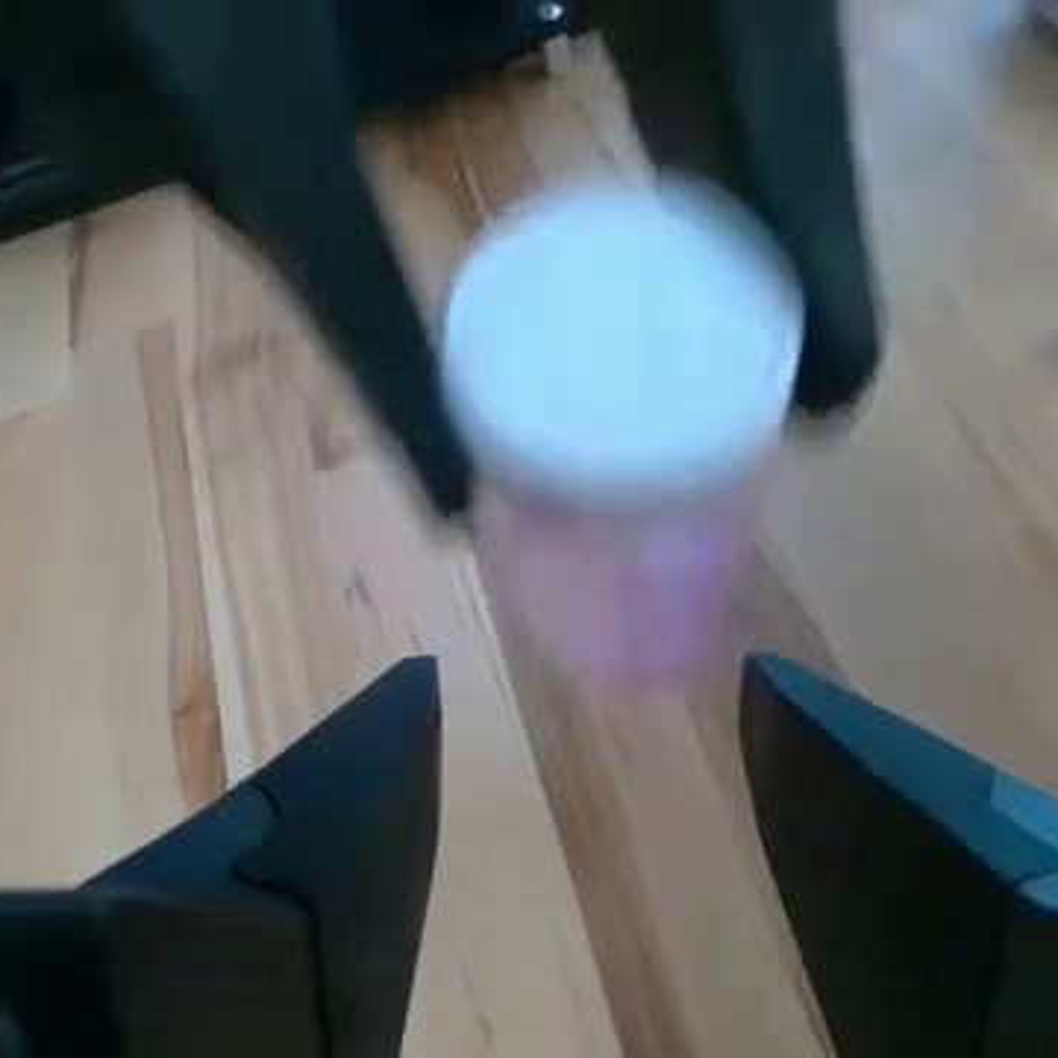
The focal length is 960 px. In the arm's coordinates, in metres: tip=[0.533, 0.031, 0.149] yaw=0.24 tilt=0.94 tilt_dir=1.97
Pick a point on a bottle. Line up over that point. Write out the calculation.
Bottle: at (621, 442)
Spot straight below the gripper: (690, 929)
Error right in the picture ≈ 0.006 m (measured in the arm's xy plane; from this camera angle, the point appears left of the landing spot)
Error up in the picture ≈ 0.012 m
Picture right, in the arm's axes = (cos(yaw), sin(yaw)) = (cos(0.24), sin(0.24)) = (0.971, 0.238)
Picture up, in the arm's axes = (-sin(yaw), cos(yaw)) = (-0.238, 0.971)
Move = error right × picture right + error up × picture up = 0.006 × (0.971, 0.238) + 0.012 × (-0.238, 0.971) = (0.003, 0.013) m
New position = tip + move = (0.533, 0.031) + (0.003, 0.013) = (0.536, 0.044) m
Length of the move = √(0.003² + 0.013²) = 0.013 m
Lined up before the move (within 0.02 m)? 0.013 < 0.02, so yes
